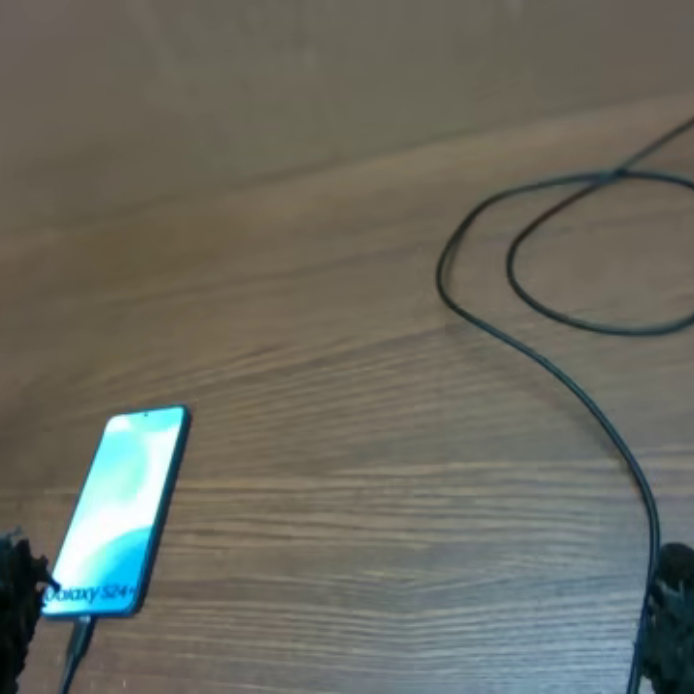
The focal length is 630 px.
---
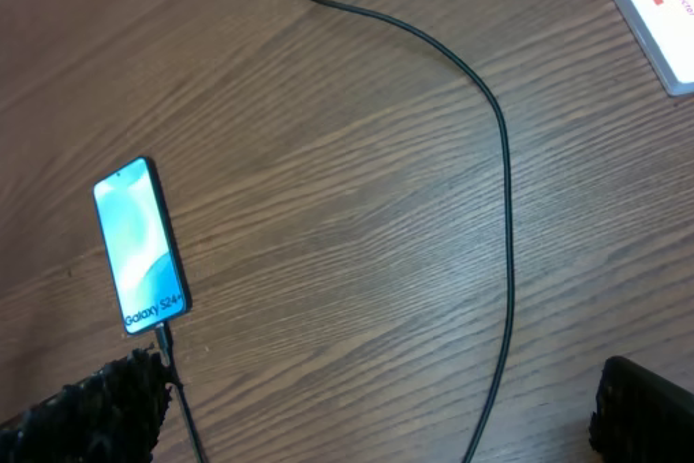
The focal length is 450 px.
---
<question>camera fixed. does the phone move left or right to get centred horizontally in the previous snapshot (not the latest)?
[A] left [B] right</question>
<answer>B</answer>
